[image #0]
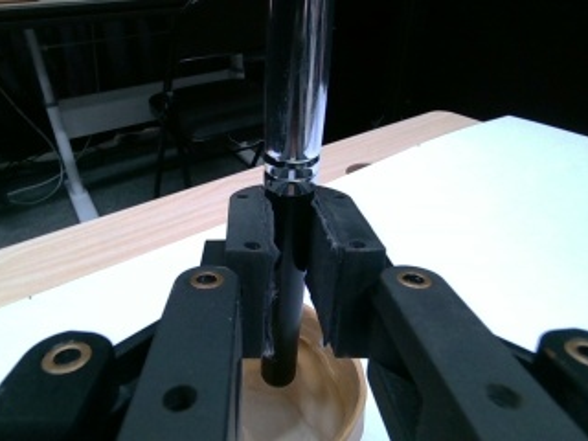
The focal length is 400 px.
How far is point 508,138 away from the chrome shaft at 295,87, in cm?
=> approximately 48.9 centimetres
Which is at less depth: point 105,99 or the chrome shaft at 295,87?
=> the chrome shaft at 295,87
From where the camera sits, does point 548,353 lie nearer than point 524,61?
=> yes
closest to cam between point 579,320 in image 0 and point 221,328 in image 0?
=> point 221,328 in image 0
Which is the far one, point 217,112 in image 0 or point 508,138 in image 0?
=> point 217,112 in image 0
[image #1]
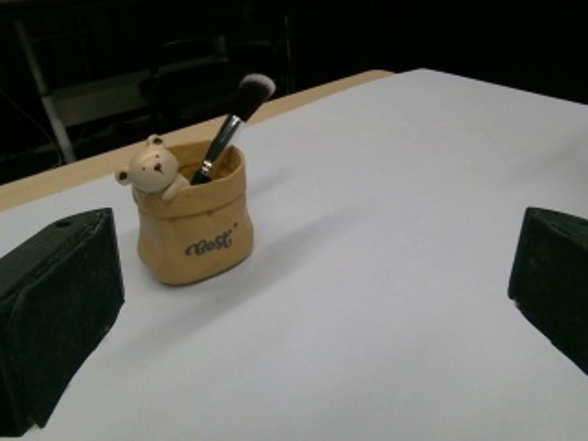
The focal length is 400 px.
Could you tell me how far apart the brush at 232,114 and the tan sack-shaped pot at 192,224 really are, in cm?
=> approximately 8.3 centimetres
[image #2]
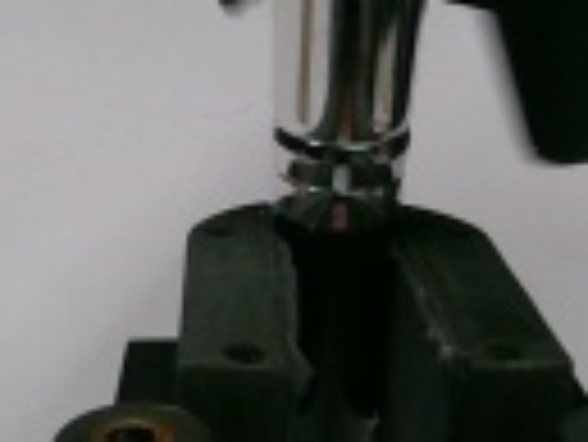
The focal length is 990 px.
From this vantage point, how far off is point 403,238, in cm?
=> approximately 9.8 centimetres
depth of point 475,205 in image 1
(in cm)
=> approximately 35.4 centimetres
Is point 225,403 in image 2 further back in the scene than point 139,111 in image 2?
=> no
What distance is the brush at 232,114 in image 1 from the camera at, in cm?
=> approximately 27.6 centimetres
